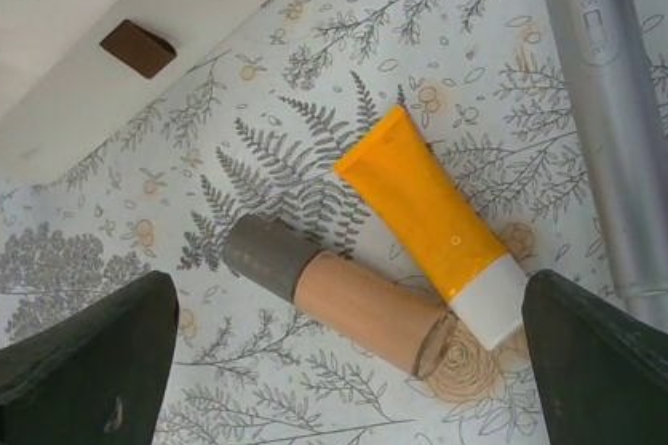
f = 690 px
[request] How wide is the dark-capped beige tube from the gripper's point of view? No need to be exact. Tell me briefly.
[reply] Approximately 30 mm.
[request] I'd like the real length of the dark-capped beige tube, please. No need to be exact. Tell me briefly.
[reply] Around 118 mm, longest side.
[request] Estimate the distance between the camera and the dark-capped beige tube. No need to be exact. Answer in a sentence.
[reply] The dark-capped beige tube sits about 303 mm away.
